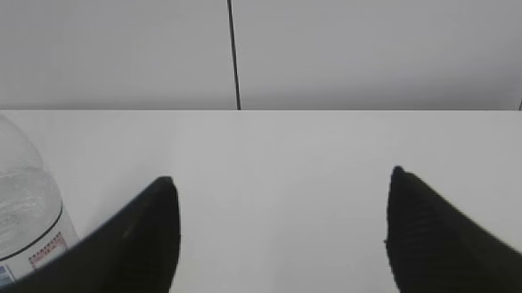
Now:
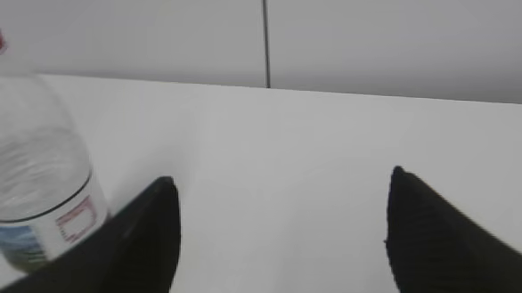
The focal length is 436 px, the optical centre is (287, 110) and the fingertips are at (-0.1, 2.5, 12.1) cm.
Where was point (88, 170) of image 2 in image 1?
[59, 206]
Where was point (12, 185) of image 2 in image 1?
out of view
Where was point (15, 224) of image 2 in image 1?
out of view
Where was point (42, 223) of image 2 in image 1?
[16, 262]
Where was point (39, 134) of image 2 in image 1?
[11, 174]
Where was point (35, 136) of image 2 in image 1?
[7, 177]
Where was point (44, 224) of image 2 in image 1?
[17, 264]
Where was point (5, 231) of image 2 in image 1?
out of view
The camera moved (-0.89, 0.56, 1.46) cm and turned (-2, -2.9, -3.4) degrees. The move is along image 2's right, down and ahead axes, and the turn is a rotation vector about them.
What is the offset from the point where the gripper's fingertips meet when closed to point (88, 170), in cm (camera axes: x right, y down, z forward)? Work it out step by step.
Same point in image 1: (59, 206)
Lens distortion: small
Corrected for the turn = (59, 206) rotated by (2, 2.9, 3.4) degrees = (83, 175)
Parallax in x = 83 - 88 = -5 px, too small to triangulate
Estimated depth ≈ 25.5 cm
Right of the camera = (x - centre x) * depth / focal length = (88 - 287) * 25.5 / 436 = -11.6 cm
Down from the camera = (y - centre y) * depth / focal length = (170 - 110) * 25.5 / 436 = 3.5 cm
Offset = (right, down, depth) - fingertips = (-11.6, 3.5, 25.5) - (-0.1, 2.5, 12.1) = (-11.5, 1.0, 13.4) cm
Would closing now pinch that exact spot? no
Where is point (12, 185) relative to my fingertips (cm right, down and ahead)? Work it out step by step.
Same point in image 1: out of view, so can't triangulate
Estimated depth ≈ 22.6 cm
Right of the camera ≈ -14.1 cm
Down from the camera ≈ 3.9 cm
Offset = (right, down, depth) - fingertips = (-14.1, 3.9, 22.6) - (-0.1, 2.5, 12.1) = (-14.0, 1.4, 10.5) cm
Would closing now pinch that exact spot? no
